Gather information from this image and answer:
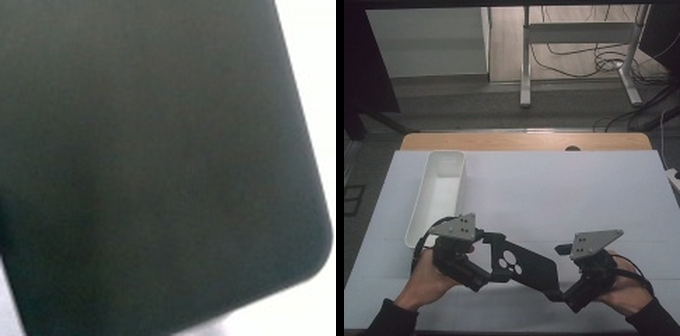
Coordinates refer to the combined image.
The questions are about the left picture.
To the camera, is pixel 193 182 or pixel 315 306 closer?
pixel 193 182

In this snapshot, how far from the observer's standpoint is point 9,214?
0.085 metres

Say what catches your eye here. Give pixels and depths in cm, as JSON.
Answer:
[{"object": "case", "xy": [114, 97], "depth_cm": 8.8}]

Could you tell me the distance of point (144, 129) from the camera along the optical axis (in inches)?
3.52

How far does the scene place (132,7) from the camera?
0.088 meters

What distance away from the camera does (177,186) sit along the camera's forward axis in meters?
0.091

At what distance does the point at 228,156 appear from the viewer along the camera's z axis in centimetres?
9.4

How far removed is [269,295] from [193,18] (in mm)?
57

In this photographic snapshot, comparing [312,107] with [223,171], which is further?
[312,107]

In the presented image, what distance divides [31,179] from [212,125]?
0.117 feet

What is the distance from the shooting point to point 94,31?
8.7 cm

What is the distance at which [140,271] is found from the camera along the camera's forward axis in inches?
3.56

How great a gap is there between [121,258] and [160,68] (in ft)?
0.120

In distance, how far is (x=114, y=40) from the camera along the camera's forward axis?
0.087 m

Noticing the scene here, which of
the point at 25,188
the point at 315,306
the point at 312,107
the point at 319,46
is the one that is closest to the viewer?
the point at 25,188

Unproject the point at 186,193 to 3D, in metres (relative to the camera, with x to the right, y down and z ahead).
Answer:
(0.003, 0.005, 0.092)

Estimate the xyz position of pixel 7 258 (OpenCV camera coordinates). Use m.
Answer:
(-0.030, 0.017, 0.086)
